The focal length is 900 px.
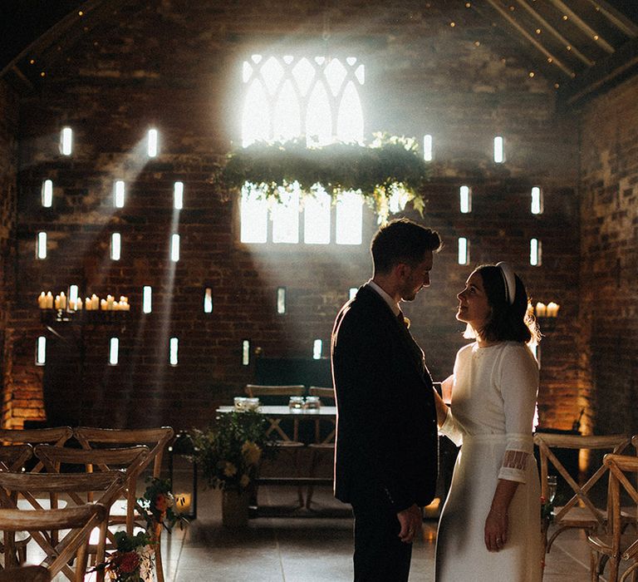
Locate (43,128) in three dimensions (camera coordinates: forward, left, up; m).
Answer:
(9.81, 2.99, 1.77)

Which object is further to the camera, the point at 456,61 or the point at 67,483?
the point at 456,61

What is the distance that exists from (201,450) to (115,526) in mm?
772

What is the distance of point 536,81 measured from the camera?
1010cm

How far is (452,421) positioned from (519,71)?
7814 millimetres

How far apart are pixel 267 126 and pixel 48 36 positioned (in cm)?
248

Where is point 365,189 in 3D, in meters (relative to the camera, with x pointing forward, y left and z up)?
(7.13, -0.37, 0.80)

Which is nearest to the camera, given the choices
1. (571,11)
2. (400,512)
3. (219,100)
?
(400,512)

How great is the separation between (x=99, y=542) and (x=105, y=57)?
7908mm

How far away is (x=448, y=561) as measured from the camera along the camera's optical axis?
9.48 ft

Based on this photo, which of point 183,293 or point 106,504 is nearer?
point 106,504

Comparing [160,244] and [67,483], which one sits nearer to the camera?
[67,483]

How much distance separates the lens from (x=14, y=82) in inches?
368

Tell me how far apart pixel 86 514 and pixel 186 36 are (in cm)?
818

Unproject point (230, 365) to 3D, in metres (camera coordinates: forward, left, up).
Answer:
(9.86, 0.97, -0.81)

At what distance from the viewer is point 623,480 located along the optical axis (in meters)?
3.68

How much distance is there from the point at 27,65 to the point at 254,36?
2.43 meters

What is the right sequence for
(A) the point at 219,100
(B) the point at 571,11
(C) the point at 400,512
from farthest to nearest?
1. (A) the point at 219,100
2. (B) the point at 571,11
3. (C) the point at 400,512

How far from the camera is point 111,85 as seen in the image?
9.87 meters

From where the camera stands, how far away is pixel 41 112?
9812 mm

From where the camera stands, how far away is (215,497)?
7.51 m

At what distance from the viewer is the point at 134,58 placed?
9906 mm

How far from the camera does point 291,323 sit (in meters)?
9.84
